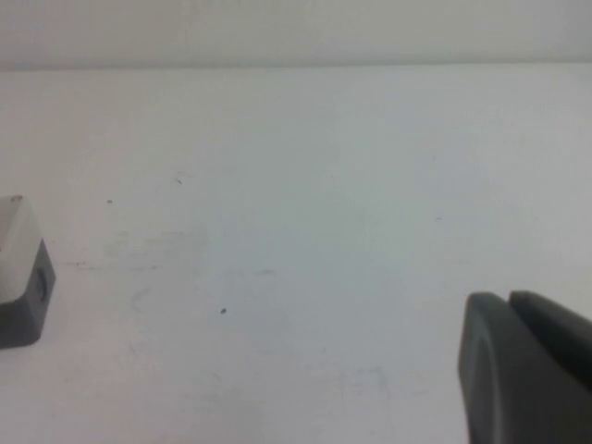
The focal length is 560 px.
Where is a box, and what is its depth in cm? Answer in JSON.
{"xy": [20, 277], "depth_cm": 31.1}
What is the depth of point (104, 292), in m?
0.36
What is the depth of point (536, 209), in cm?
42.4
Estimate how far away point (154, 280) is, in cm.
37.2
